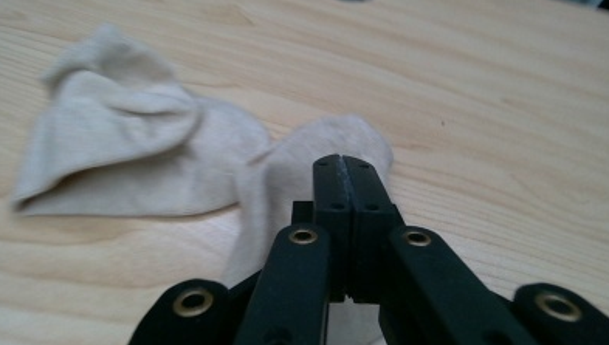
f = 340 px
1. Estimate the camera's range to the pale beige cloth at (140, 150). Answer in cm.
13 cm from the camera.
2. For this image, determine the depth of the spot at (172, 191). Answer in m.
Estimated at 0.15 m.
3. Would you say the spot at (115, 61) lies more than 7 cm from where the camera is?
Yep.
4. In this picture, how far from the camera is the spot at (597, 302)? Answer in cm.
It's roughly 14 cm from the lens.
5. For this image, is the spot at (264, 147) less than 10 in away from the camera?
Yep.
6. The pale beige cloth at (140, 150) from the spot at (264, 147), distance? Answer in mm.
roughly 54 mm
